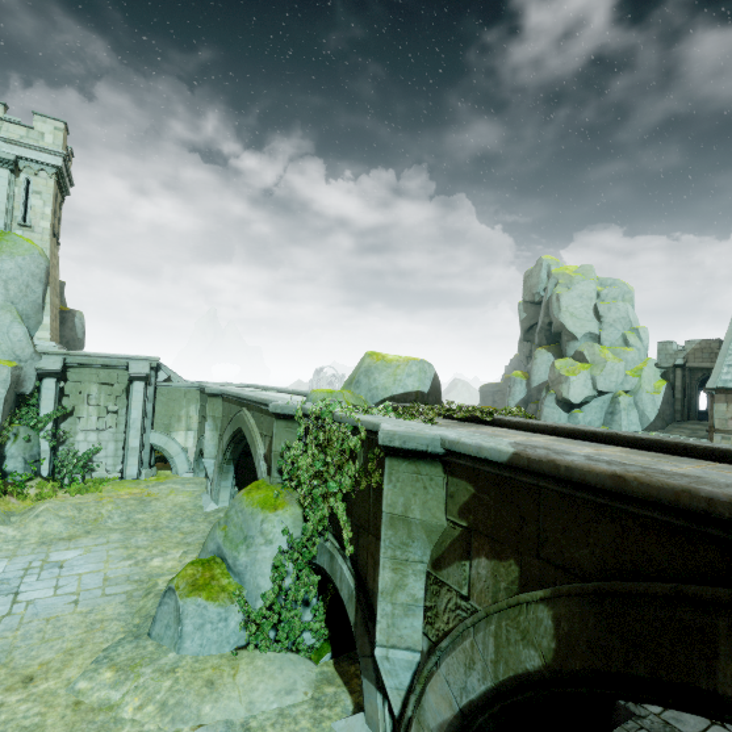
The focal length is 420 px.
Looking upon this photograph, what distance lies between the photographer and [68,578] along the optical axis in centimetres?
1154

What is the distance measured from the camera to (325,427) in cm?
910

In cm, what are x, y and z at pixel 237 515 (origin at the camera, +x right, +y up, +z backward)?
(-289, -342, -969)

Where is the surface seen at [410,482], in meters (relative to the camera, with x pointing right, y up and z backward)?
(0.65, -1.66, -5.90)

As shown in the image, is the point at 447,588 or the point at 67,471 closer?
the point at 447,588

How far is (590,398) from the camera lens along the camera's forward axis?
116 feet

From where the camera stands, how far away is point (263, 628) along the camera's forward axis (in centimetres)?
837

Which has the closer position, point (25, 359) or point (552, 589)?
point (552, 589)

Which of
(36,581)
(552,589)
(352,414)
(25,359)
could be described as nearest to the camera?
(552,589)

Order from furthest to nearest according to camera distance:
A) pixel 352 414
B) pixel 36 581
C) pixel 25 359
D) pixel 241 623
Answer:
1. pixel 25 359
2. pixel 36 581
3. pixel 241 623
4. pixel 352 414

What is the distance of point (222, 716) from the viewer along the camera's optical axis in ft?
23.2

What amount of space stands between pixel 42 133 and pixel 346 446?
895 inches

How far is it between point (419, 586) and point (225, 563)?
5284 mm

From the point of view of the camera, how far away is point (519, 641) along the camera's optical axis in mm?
4309

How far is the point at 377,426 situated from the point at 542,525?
3.18 meters

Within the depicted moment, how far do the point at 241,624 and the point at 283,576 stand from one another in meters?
1.30

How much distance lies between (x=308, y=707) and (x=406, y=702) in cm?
230

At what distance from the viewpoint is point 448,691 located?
5156 mm

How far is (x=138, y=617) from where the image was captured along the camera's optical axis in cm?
978

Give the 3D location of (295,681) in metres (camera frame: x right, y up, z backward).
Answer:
(-1.28, -5.80, -7.79)

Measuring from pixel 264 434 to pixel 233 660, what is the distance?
5.85m

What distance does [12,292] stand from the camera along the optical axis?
18753 millimetres

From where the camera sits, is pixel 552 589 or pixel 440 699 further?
pixel 440 699
